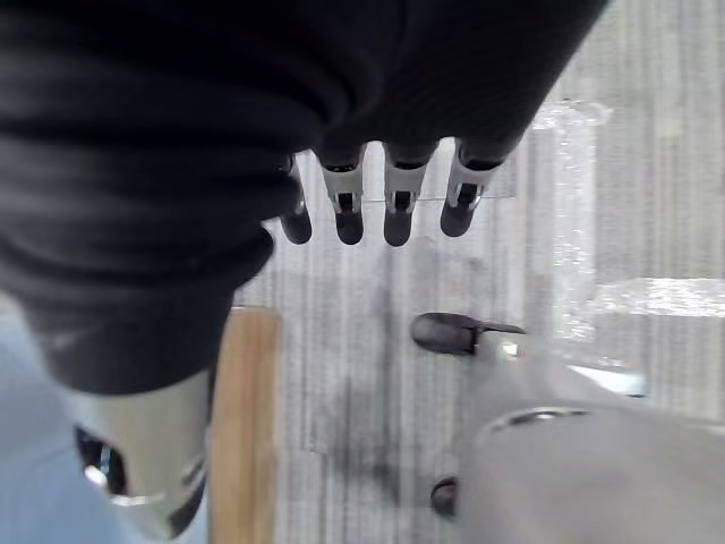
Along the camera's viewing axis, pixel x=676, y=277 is 52.4 centimeters out.
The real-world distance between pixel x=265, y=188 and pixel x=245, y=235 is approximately 0.9 centimeters.
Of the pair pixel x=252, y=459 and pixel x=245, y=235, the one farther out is pixel x=252, y=459.
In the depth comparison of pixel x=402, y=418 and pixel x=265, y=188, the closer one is pixel x=265, y=188.
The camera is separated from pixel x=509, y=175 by 56.6 centimeters.
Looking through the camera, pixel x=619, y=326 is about 54.3 centimeters away.
